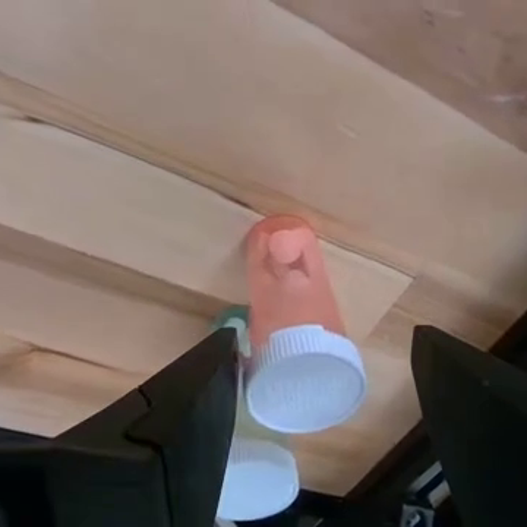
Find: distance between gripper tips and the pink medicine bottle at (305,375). about 0.012 m
